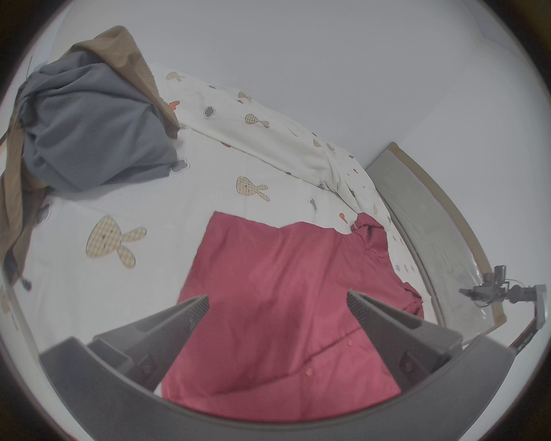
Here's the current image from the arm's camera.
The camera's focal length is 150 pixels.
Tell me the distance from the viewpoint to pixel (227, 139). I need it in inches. 15.6 inches.
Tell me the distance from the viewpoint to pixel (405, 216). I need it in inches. 32.1 inches.
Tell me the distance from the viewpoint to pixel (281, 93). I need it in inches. 26.3 inches.
